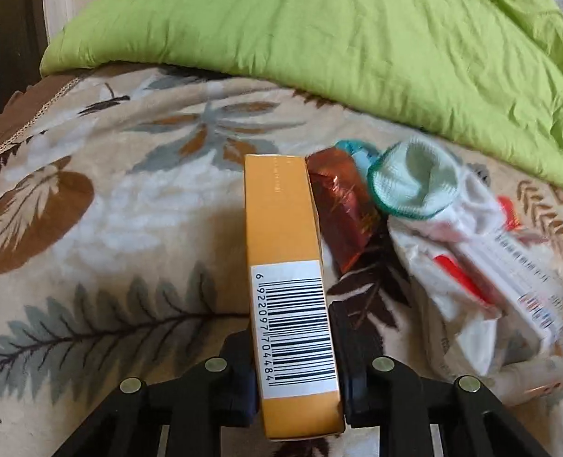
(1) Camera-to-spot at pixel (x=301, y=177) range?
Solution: 4.3 in
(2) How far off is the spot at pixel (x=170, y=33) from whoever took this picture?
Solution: 10.7 in
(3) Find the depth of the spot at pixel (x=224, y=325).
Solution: 5.4 in
